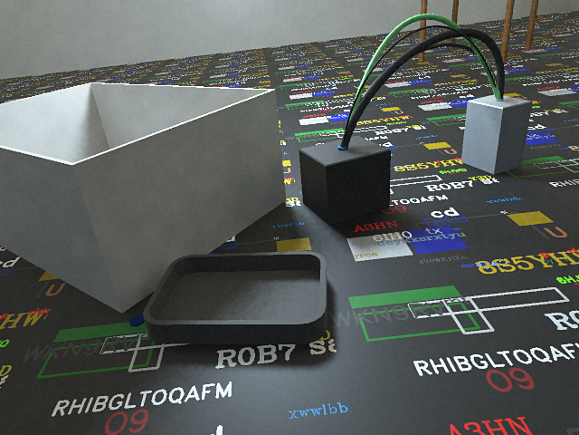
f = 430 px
The vector from the tray at (x=241, y=298) to point (x=315, y=78) has a length of 66 in.
The camera is separated from point (x=216, y=325) by 20 in.
The z-distance from the camera to the tray at (x=241, y=298) is 23 in.
From the lens, point (x=315, y=78) is about 81 in away.
Point (x=193, y=130) and point (x=314, y=286) are 11 in apart.
The z-distance from the camera to point (x=193, y=130) is 25 in.
